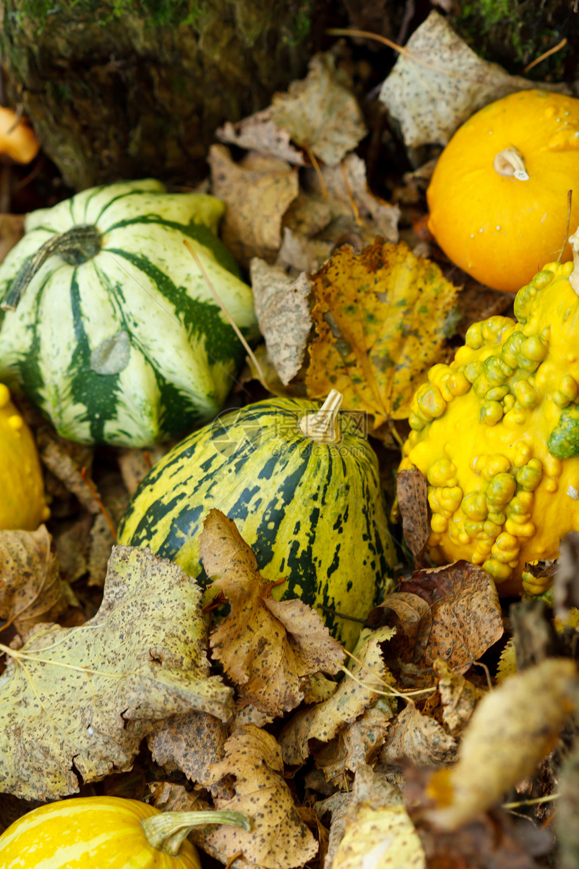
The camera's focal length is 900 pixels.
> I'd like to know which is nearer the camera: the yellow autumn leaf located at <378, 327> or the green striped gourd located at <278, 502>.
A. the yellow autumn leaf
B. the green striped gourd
B
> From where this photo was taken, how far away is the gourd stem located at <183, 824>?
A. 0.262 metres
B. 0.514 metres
A
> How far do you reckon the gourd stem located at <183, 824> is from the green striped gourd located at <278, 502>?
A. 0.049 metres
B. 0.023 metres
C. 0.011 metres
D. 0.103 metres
D
